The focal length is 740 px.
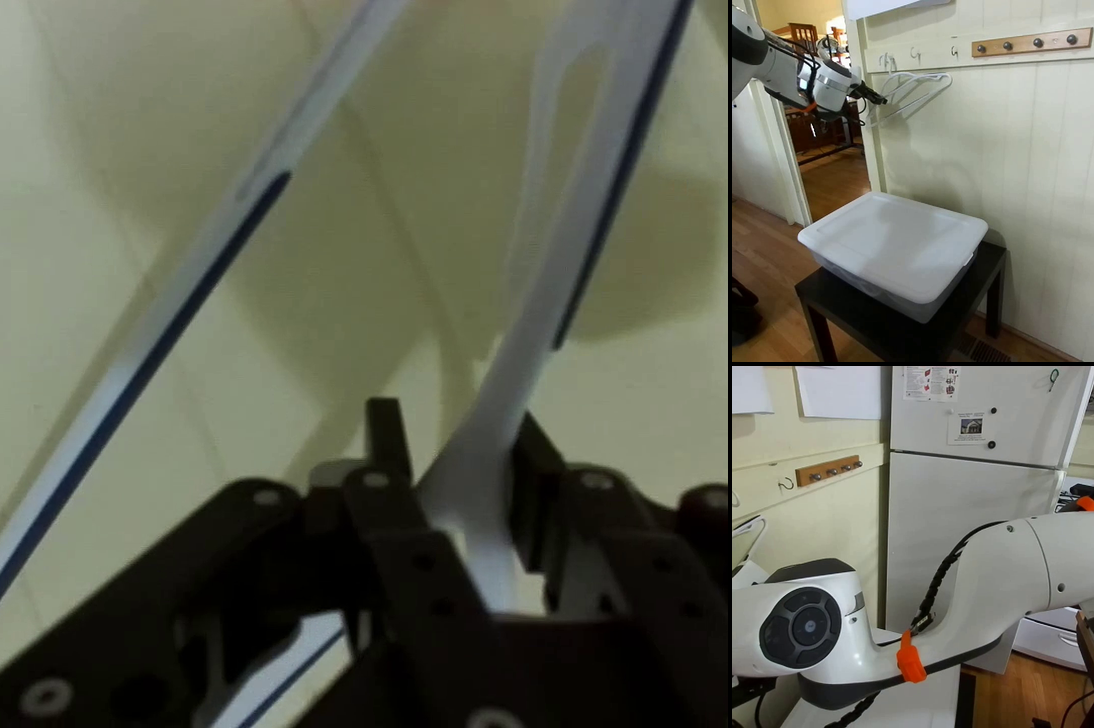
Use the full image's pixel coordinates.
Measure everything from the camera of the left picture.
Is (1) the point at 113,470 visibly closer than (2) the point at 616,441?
No

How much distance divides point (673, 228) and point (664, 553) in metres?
0.13

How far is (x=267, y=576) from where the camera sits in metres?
0.12

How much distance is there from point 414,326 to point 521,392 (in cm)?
5.7

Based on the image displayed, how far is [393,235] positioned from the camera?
22.0 cm

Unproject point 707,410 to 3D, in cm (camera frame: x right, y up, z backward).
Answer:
(9.0, -1.2, -20.3)

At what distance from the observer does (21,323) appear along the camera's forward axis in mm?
246

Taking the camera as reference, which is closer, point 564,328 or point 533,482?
point 533,482

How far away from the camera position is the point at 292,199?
22.6 centimetres

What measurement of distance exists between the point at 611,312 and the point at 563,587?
9.9 cm

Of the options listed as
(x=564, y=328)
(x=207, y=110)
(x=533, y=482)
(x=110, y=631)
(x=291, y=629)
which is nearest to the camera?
(x=110, y=631)

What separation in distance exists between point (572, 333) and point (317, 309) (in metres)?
0.07

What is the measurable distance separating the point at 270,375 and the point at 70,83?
121mm

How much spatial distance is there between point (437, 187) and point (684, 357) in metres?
0.08

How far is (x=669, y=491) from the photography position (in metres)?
0.20

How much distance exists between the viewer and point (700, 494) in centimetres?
12.7

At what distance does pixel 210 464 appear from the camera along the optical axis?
0.762ft

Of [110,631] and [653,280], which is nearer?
[110,631]

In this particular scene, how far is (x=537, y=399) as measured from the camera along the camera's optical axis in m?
0.21

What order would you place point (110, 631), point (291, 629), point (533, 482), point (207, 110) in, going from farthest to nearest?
point (207, 110), point (533, 482), point (291, 629), point (110, 631)

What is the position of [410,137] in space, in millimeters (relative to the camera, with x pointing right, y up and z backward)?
(13, 66, -219)

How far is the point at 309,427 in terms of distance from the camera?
0.23m

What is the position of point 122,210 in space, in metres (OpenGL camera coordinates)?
(-0.079, 0.050, -0.238)
